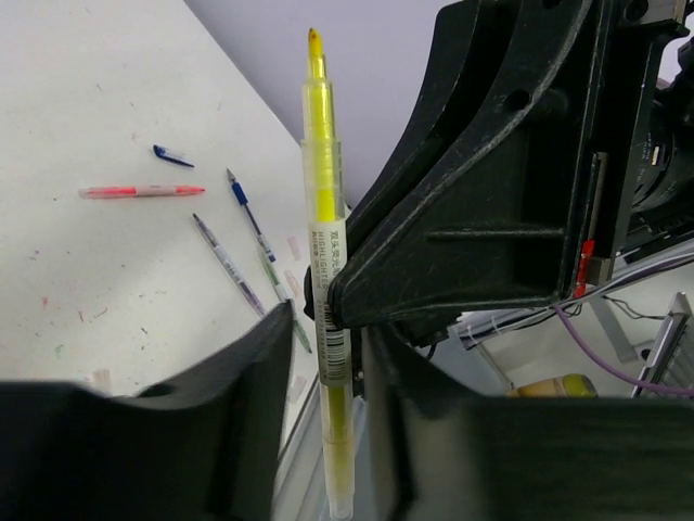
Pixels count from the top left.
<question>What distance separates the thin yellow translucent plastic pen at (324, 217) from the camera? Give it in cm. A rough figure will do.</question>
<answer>approximately 11 centimetres</answer>
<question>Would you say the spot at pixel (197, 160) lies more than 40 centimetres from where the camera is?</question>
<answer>yes</answer>
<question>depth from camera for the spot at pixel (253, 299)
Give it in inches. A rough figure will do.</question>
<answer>approximately 19 inches</answer>
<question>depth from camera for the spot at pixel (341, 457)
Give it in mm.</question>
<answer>approximately 142 millimetres</answer>
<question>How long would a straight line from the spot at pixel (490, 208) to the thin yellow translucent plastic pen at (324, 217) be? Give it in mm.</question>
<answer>approximately 57 millimetres</answer>
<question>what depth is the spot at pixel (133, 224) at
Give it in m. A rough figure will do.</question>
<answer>approximately 0.41 metres</answer>
